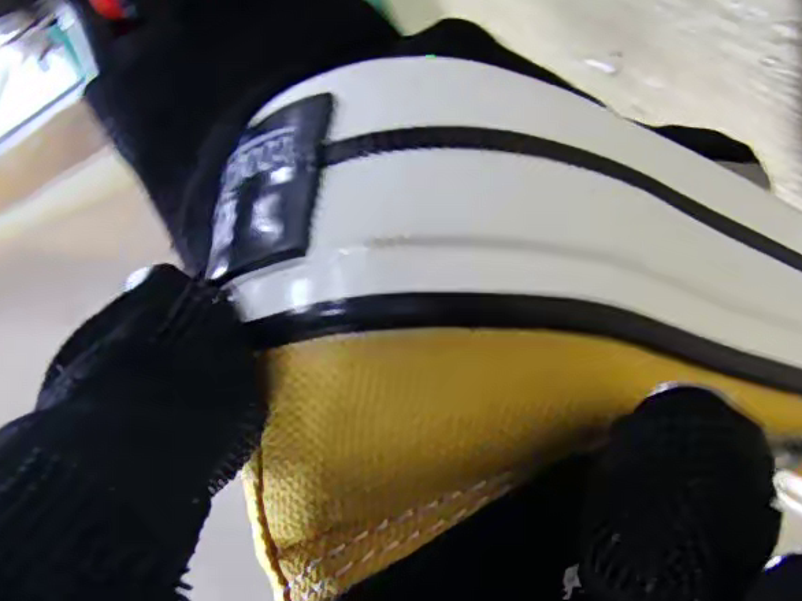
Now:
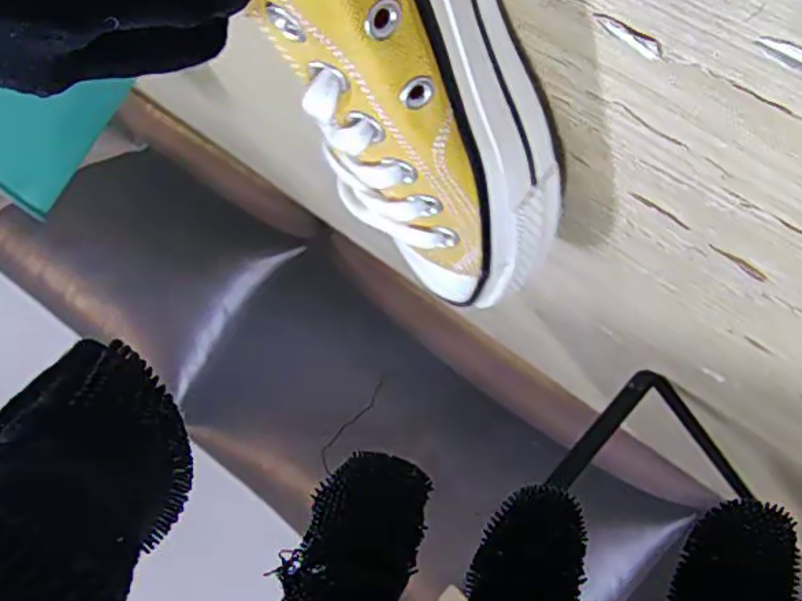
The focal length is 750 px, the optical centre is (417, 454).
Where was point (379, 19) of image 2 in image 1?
moved
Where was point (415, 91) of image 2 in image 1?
moved
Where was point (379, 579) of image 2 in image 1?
moved
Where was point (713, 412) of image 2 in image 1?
out of view
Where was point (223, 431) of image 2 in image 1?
out of view
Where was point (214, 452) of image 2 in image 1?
out of view
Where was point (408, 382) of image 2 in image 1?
out of view
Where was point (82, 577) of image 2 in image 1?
on the gripper
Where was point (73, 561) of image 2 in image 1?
on the gripper
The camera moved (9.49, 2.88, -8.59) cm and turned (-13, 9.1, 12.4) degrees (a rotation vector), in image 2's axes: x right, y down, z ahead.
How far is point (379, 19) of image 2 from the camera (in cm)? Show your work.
In image 1: it moved, so can't triangulate
Depth by eye ≈ 18.6 cm
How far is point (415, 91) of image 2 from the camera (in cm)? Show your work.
In image 1: it moved, so can't triangulate
Depth by eye ≈ 20.5 cm
